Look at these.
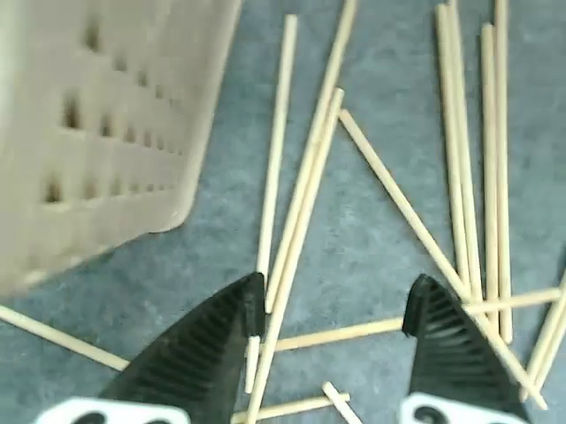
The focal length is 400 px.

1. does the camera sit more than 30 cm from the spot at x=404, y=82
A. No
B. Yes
A.
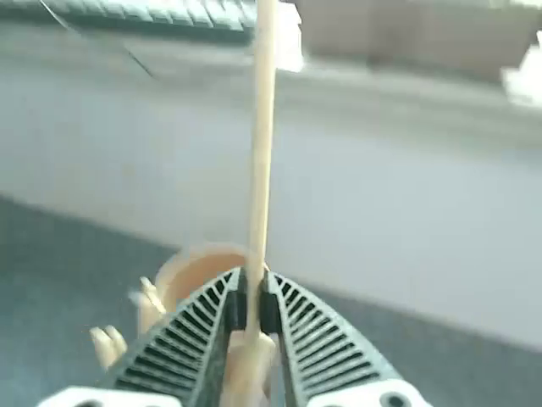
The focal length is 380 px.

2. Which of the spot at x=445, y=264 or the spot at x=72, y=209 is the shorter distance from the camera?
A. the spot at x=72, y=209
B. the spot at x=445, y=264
B.
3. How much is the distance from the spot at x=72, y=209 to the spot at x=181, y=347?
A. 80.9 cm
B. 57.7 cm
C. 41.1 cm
B.
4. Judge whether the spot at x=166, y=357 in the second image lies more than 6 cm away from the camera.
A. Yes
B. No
A.
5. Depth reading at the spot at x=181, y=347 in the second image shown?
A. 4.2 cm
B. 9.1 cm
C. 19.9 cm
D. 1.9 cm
B.
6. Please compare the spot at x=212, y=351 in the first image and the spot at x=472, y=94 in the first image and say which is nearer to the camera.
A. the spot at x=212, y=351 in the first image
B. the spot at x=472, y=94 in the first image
A.
